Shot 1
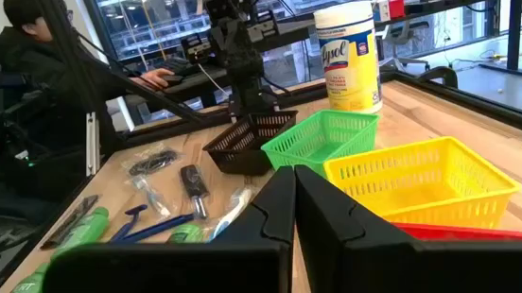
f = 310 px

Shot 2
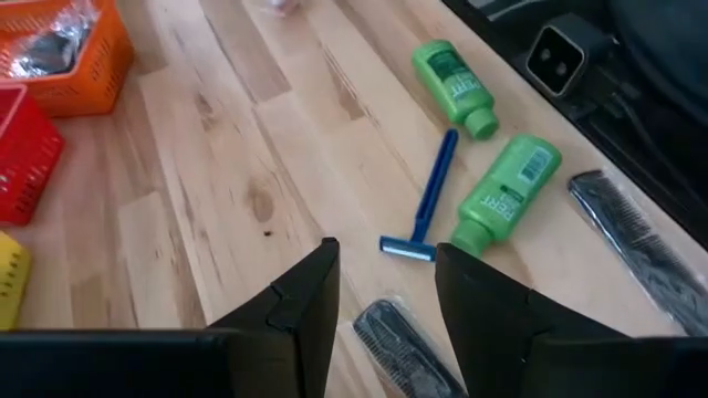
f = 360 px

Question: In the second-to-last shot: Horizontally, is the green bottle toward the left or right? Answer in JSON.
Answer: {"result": "left"}

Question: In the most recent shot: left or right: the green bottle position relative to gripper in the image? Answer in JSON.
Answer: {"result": "right"}

